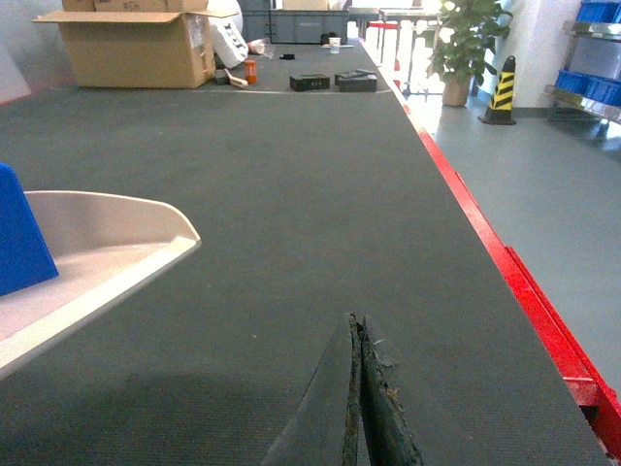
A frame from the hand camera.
how much deeper in the frame is the surface at (313, 84) than the surface at (95, 140) -> 19.8 inches.
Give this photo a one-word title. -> Workspace
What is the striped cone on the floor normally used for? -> It is normally used to warn people of a hazard or to mark off an area.
For the log: distance between the tray at (107, 244) and the surface at (117, 419)? -> 5.7 inches.
How far into the scene is the tray at (107, 244), counting from the camera? -> 12.4 inches.
Work out whether the surface at (343, 146) or the surface at (242, 204) is the more distant one. -> The surface at (343, 146).
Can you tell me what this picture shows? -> It shows a dark, flat surface with a red edge, with a pale curved object holding something blue on the left, cardboard boxes and other items at the far end, and a plant and a striped cone on the grey floor beyond.
